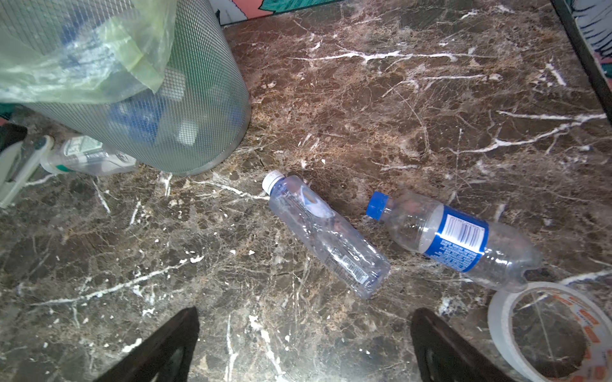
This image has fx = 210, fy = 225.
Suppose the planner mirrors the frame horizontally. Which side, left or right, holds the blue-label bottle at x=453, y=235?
left
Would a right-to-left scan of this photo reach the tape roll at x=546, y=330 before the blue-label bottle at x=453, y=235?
yes
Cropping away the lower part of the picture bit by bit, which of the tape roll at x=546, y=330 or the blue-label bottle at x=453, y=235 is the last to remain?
the blue-label bottle
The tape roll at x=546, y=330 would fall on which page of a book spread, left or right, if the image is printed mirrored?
left
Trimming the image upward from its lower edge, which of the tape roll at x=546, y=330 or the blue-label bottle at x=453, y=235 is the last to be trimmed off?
the blue-label bottle
